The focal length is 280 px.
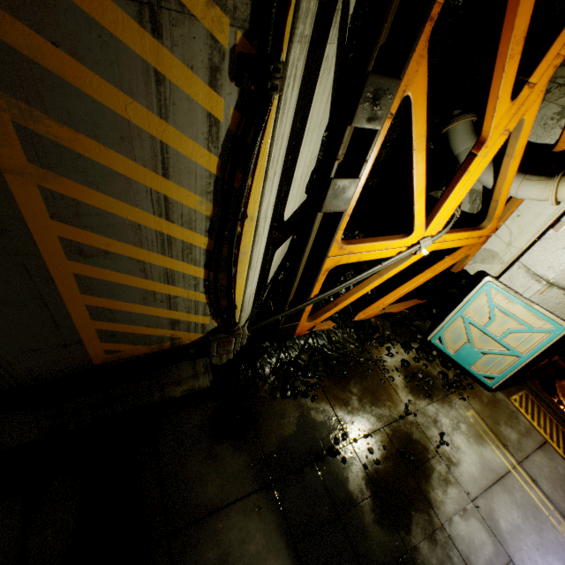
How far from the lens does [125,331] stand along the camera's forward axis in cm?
379

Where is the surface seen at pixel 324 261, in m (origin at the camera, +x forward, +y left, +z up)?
(4.47, -0.66, 0.33)

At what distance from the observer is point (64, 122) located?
2021 mm

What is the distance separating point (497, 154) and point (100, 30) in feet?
24.4

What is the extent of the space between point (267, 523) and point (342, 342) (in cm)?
357

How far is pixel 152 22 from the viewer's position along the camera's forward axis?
1849 mm

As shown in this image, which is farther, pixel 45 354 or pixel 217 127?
pixel 45 354

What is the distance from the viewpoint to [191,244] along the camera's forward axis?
322 cm

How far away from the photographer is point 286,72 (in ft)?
7.74

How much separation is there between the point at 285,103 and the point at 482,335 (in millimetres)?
6268

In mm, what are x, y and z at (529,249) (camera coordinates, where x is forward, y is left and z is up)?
(5586, -4879, 655)

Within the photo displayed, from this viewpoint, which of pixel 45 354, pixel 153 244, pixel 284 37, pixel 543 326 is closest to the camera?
pixel 284 37

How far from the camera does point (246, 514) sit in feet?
13.0

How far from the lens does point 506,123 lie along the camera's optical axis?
3.98 m

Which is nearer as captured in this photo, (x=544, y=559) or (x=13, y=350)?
(x=13, y=350)

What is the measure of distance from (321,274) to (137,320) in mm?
2856

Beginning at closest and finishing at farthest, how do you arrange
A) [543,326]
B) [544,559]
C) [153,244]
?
[153,244] → [544,559] → [543,326]

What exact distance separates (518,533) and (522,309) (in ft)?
12.4

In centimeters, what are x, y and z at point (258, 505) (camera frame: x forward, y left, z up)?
(405, 35, -319)

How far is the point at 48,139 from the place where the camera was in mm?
2057

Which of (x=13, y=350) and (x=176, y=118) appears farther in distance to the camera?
(x=13, y=350)

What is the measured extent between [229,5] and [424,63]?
202 centimetres

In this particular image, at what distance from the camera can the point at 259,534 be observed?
3832 mm
